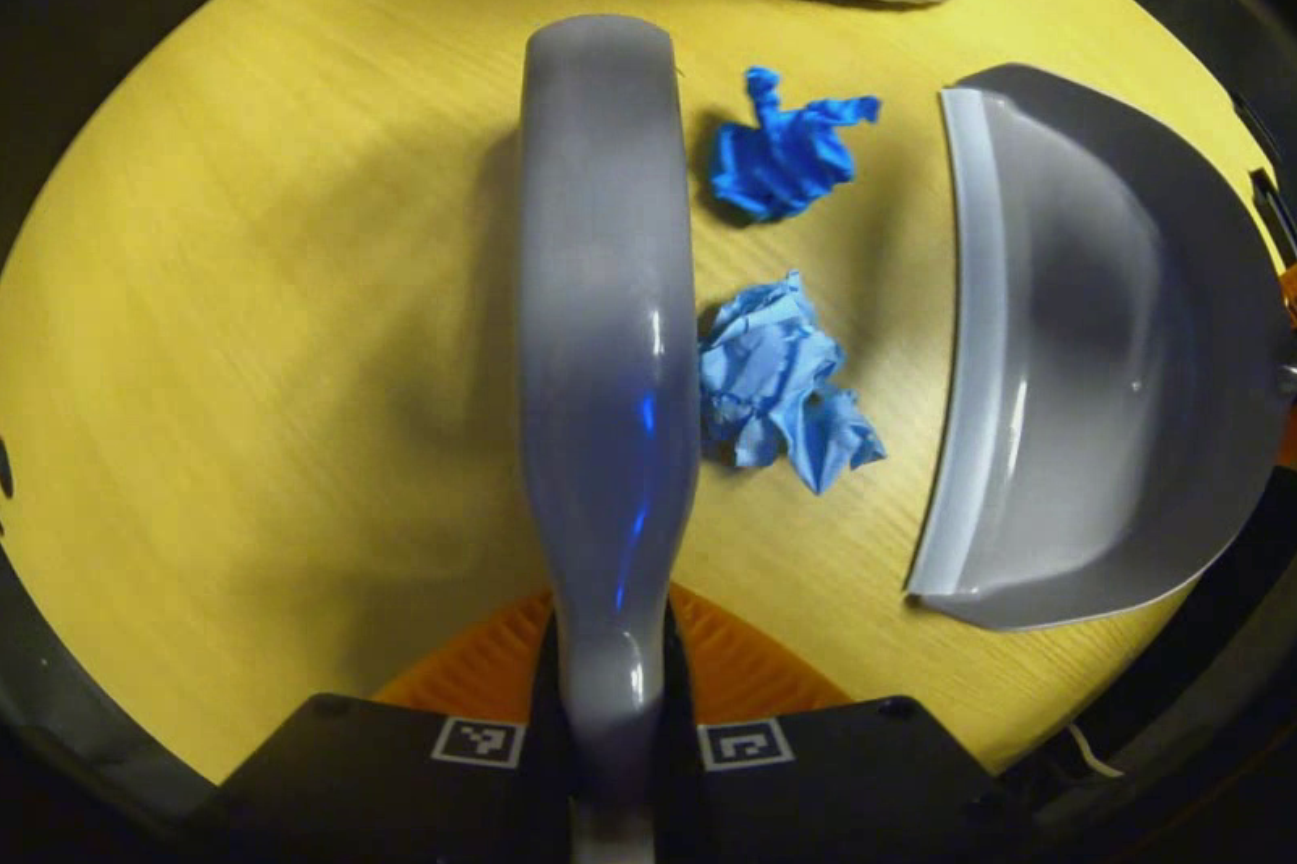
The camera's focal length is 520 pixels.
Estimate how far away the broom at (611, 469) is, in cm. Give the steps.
True span ≈ 2.9 cm
Edge pixels: (524, 472), (697, 467)
Span in the image = √((697 - 524)² + (472 - 467)²) = 173 px
Distance = focal length · true span / span in the image = 520 · 2.9 / 173 = 8.7 cm
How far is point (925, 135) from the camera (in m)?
0.142
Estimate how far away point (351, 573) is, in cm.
13.8
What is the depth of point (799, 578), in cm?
13.7
